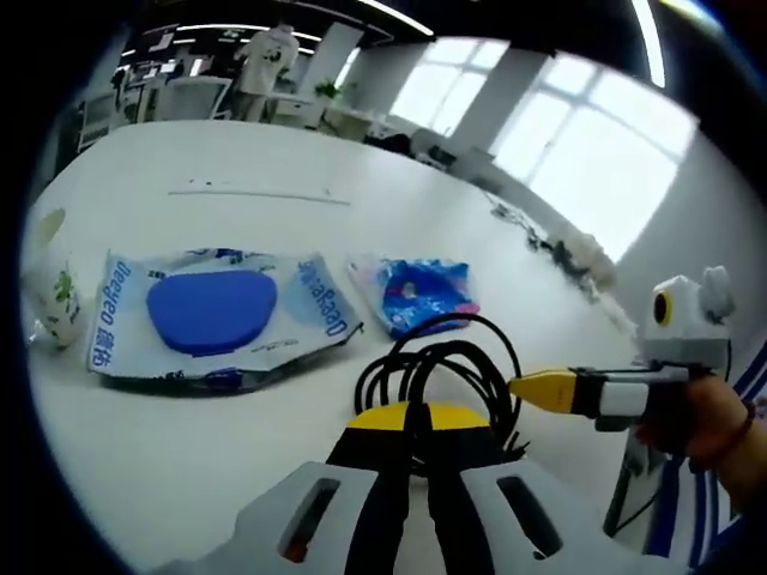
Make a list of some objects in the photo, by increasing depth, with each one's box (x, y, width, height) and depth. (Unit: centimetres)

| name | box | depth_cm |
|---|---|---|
| blue oval case | [146, 271, 131, 85] | 13.0 |
| blue and white package | [348, 254, 131, 85] | 25.2 |
| green potted plant | [314, 79, 26, 22] | 236.0 |

